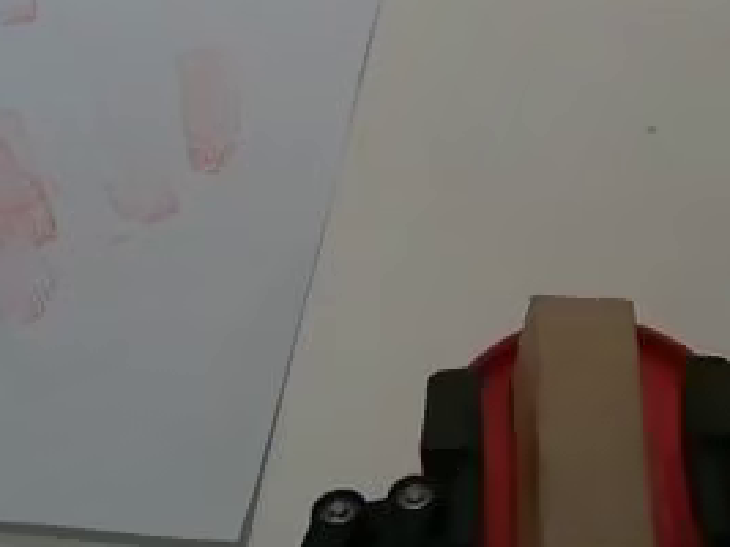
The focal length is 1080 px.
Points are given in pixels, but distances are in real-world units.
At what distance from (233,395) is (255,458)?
1.5 centimetres

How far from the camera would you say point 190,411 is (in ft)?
0.785

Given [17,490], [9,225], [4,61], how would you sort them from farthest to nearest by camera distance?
[4,61]
[9,225]
[17,490]

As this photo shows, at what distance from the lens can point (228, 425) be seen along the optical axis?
0.778ft

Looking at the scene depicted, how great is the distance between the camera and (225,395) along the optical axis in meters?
0.241

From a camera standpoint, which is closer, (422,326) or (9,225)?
(422,326)

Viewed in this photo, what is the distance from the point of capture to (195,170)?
0.881 ft

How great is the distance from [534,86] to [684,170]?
4.5cm

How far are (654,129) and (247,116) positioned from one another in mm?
102

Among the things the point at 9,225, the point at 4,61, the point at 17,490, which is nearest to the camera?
the point at 17,490

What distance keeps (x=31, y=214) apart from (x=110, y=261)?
0.078ft

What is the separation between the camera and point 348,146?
0.880 ft

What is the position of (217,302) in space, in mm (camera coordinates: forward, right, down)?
(251, -32, 6)

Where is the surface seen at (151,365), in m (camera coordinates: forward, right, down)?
(0.245, -0.044, 0.019)

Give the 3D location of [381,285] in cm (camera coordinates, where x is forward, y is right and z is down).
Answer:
(24.9, 0.4, 0.2)

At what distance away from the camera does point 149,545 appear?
0.226 meters

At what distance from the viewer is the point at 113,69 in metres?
0.285

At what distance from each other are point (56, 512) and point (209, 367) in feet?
0.130

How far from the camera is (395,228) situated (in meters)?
0.256

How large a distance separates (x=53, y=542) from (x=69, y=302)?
52 millimetres

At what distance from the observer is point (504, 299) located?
245 millimetres

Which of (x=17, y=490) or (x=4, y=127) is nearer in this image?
(x=17, y=490)
